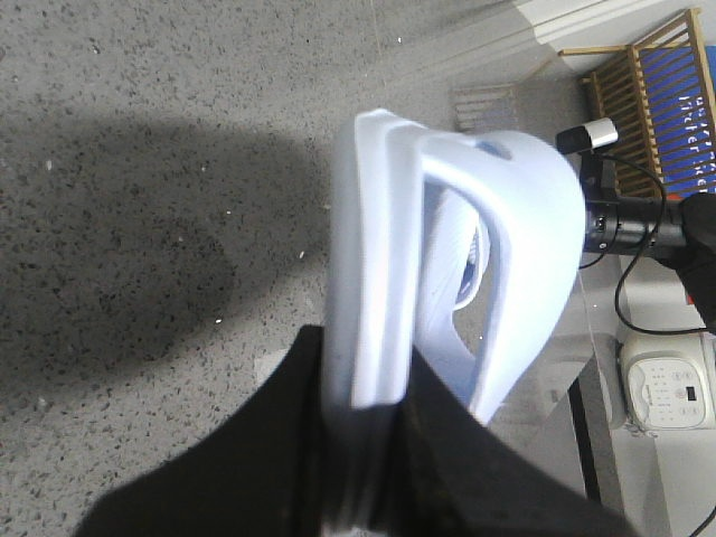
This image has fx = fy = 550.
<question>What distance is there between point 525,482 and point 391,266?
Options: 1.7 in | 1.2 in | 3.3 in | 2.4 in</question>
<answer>1.7 in</answer>
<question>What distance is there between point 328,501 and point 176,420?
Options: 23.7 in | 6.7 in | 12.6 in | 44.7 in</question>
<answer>6.7 in</answer>
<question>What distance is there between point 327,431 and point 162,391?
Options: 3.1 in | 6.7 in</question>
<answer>6.7 in</answer>
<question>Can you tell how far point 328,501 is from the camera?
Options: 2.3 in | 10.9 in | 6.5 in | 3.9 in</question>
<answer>3.9 in</answer>
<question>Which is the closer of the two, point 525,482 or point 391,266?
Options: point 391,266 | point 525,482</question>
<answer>point 525,482</answer>
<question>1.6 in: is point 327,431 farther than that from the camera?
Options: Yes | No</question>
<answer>Yes</answer>
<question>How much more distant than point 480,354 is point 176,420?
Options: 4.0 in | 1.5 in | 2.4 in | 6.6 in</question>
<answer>4.0 in</answer>
